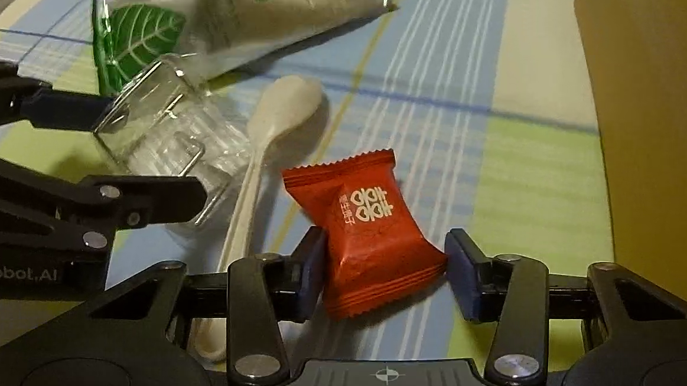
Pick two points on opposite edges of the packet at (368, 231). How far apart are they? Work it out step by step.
Actual size ≈ 4.9 cm
Edges: (344, 160), (392, 300)
Apparent size = √((392 - 344)² + (300 - 160)²) = 148 px
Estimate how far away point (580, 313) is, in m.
0.087
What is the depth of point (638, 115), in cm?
16.1
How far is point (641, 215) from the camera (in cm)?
14.4
